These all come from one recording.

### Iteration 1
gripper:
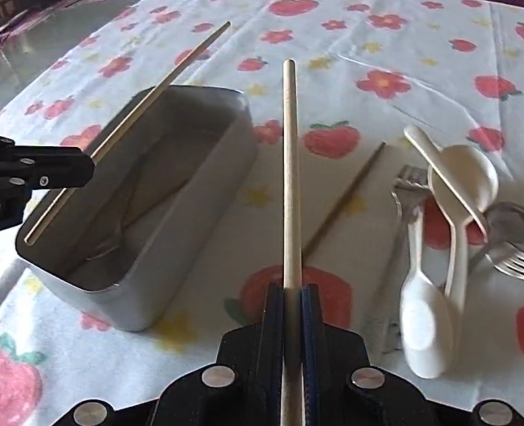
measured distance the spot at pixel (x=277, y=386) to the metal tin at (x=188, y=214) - 20.1 cm
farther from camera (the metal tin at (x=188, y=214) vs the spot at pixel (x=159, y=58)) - the spot at pixel (x=159, y=58)
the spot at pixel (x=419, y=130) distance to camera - 29.0 cm

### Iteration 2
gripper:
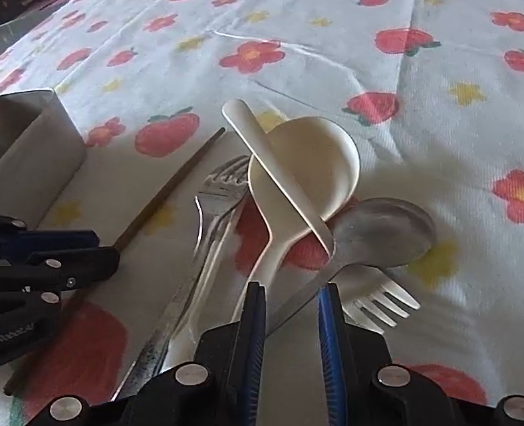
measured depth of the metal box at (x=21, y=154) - 22.8 cm
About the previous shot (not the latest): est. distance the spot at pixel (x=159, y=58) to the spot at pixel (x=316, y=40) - 22.0 cm

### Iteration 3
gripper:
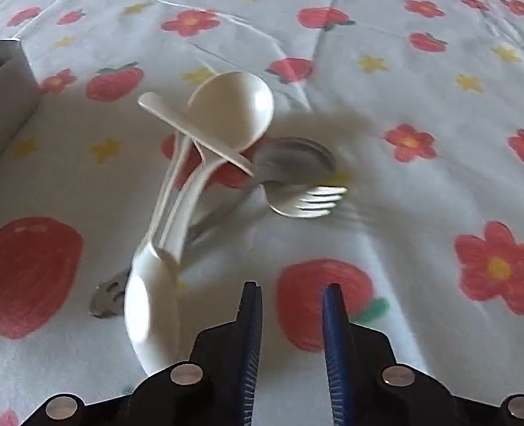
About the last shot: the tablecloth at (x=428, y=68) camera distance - 29.9 cm

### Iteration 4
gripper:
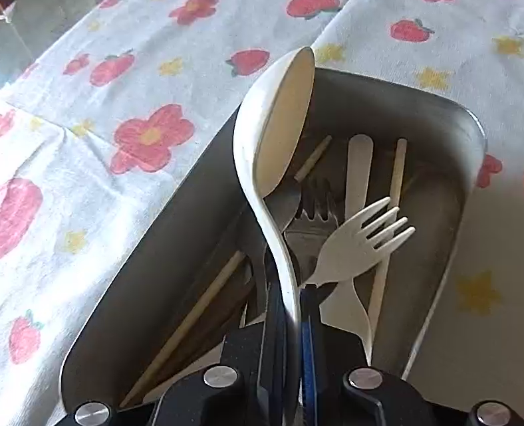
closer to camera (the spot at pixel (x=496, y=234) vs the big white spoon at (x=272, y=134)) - the big white spoon at (x=272, y=134)
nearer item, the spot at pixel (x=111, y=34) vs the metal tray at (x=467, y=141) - the metal tray at (x=467, y=141)
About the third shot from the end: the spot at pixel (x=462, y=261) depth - 16.5 cm
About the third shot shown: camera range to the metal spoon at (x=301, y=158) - 24.1 cm
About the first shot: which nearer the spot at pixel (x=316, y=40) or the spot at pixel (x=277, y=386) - the spot at pixel (x=277, y=386)
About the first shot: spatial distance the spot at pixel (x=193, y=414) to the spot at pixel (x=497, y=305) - 22.6 cm
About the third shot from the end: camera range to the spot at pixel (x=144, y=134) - 28.6 cm
